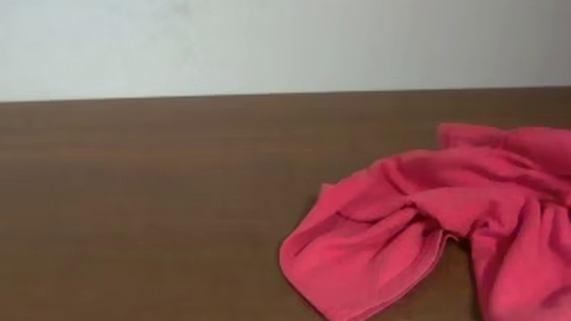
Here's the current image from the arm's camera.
Query: Estimate depth: the spot at column 352, row 284. Measure in centimetres.
Result: ~35.4 centimeters.
Query: Estimate depth: the spot at column 83, row 24. Measure in centimetres.
Result: ~57.7 centimeters.
Query: Estimate depth: the spot at column 366, row 95. Measure in centimetres.
Result: ~61.8 centimeters.
